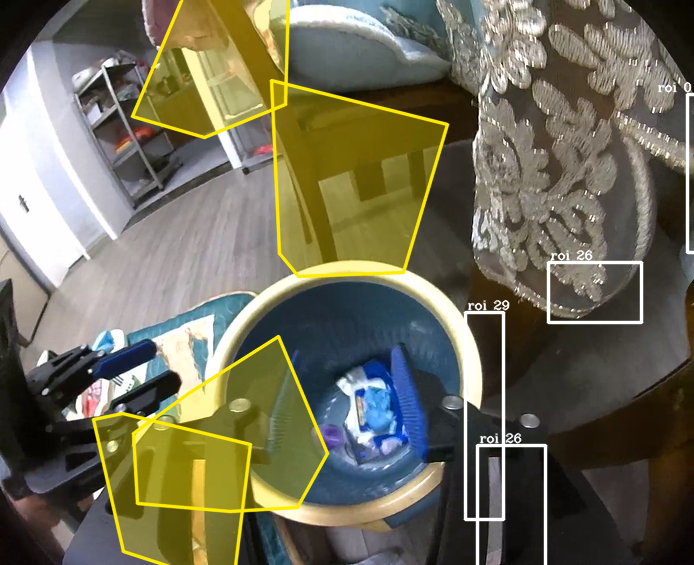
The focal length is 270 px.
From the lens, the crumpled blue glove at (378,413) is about 38.7 cm away.
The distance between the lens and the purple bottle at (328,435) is 38.4 cm.
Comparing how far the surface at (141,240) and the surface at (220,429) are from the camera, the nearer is the surface at (220,429).
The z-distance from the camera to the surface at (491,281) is 22.3 cm.
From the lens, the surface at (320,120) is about 25.6 cm away.
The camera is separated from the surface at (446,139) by 30.0 cm.
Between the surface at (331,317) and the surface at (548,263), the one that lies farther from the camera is the surface at (331,317).
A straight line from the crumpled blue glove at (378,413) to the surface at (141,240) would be 152.5 cm long.
